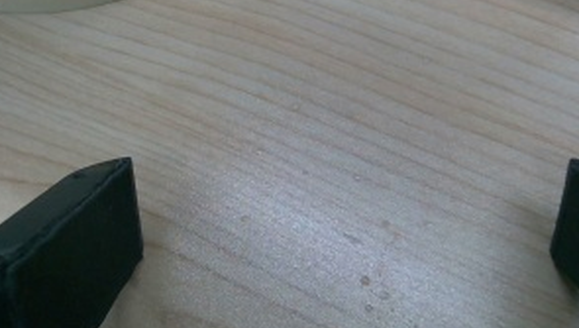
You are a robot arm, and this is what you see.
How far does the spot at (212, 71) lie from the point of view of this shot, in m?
0.120 m.

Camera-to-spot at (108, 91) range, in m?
0.119 m.

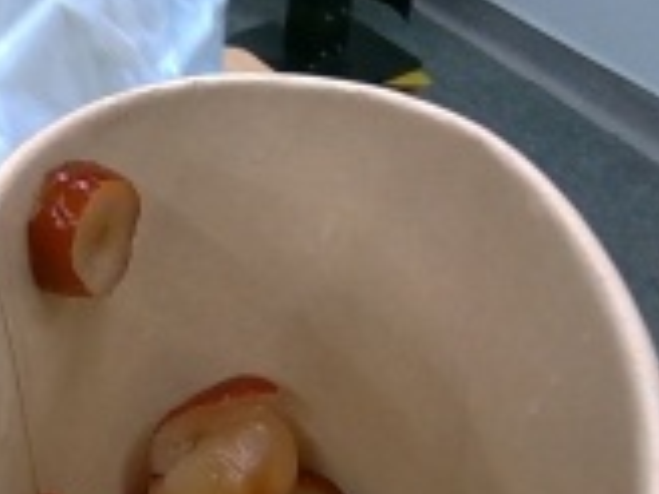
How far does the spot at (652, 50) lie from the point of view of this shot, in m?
1.627 m.

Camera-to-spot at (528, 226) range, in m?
0.094 m.

